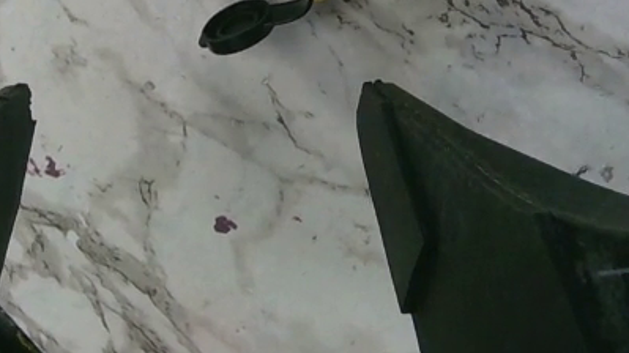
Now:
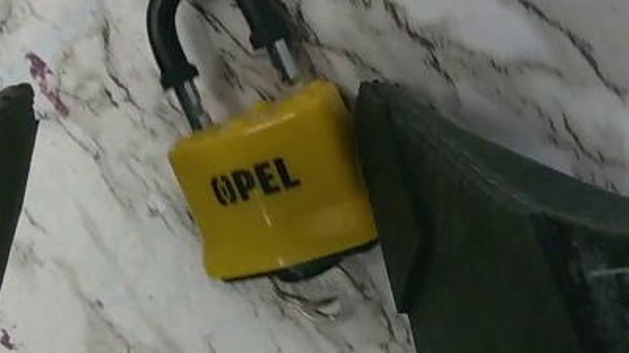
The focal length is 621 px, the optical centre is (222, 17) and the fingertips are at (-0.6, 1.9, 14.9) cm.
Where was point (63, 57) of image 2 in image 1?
out of view
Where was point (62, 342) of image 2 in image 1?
[112, 146]
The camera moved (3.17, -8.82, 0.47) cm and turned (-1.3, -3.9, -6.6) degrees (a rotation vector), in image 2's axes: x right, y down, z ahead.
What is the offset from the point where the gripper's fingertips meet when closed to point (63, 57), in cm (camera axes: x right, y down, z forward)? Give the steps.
Match in image 1: out of view, so can't triangulate
Estimated depth ≈ 20.3 cm
Right of the camera = (x - centre x) × depth / focal length = (63 - 222) × 20.3 / 621 = -5.2 cm
Down from the camera = (y - centre y) × depth / focal length = (57 - 17) × 20.3 / 621 = 1.3 cm
Offset = (right, down, depth) - fingertips = (-5.2, 1.3, 20.3) - (-0.6, 1.9, 14.9) = (-4.6, -0.6, 5.4) cm
Between the fingers? no
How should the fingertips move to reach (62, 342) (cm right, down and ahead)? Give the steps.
Match in image 1: (112, 146)
Lens distortion: small
With the camera's turn undone = (112, 146) rotated by (1.3, 3.9, 6.6) degrees = (142, 119)
Shift in y = 119 - 342 = -223 px
Pixels from centre = 119 - 17 = 102 px
Depth = (focal length × move down - pixels from centre × move ahead) / shift = (621 × (-8.82) - 102 × 0.47) / (-223) = (-5477.22 - 47.94) / (-223) = -5525.16 / (-223) = 24.8 cm
Right of the camera ≈ -6.5 cm
Down from the camera ≈ 13.2 cm
Offset = (right, down, depth) - fingertips = (-6.5, 13.2, 24.8) - (-0.6, 1.9, 14.9) = (-5.9, 11.3, 9.9) cm
Between the fingers? no
